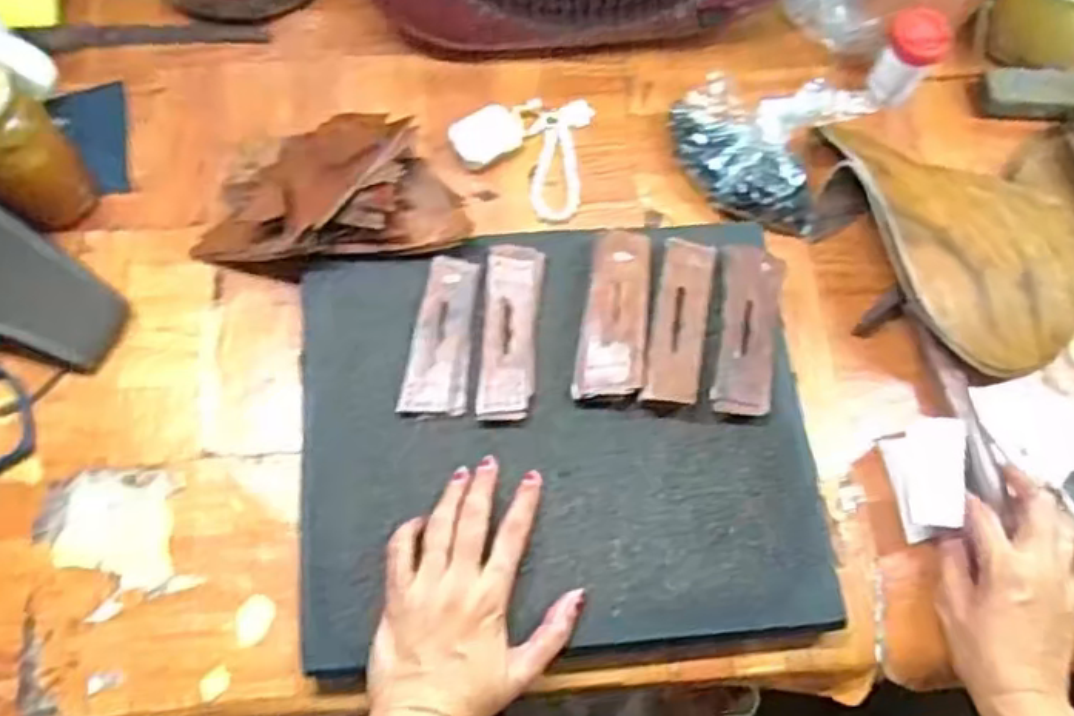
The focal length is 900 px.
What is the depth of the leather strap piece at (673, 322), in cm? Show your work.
Edges: (692, 240), (667, 406)
True size ≈ 11.4 cm
Apparent size = √((692 − 667)² + (406 − 240)²) = 168 px
Depth = focal length × true size / apparent size = 900 × 11.4 / 168 = 61.1 cm
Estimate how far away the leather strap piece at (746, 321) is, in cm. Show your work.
Edges: (756, 246), (739, 417)
True size ≈ 11.7 cm
Apparent size = √((756 − 739)² + (417 − 246)²) = 172 px
Depth = focal length × true size / apparent size = 900 × 11.7 / 172 = 61.2 cm
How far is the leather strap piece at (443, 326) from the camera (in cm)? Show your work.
Edges: (463, 259), (429, 416)
True size ≈ 10.9 cm
Apparent size = √((463 − 429)² + (416 − 259)²) = 161 px
Depth = focal length × true size / apparent size = 900 × 10.9 / 161 = 60.9 cm
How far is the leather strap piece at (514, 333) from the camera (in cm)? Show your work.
Edges: (516, 244), (501, 422)
True size ≈ 12.0 cm
Apparent size = √((516 − 501)² + (422 − 244)²) = 179 px
Depth = focal length × true size / apparent size = 900 × 12.0 / 179 = 60.3 cm
